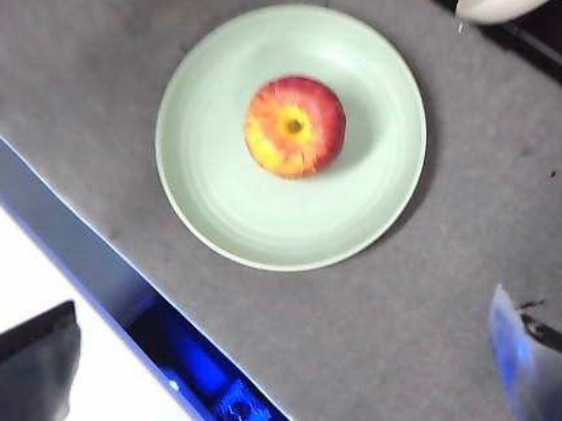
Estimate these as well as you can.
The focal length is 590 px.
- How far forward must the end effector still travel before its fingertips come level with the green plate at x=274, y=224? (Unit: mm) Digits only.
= 287
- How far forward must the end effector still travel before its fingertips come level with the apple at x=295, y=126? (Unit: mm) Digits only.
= 269
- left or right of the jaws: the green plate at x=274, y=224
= left
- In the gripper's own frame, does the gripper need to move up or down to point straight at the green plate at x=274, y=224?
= down
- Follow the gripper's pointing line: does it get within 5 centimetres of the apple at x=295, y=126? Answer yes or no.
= Yes
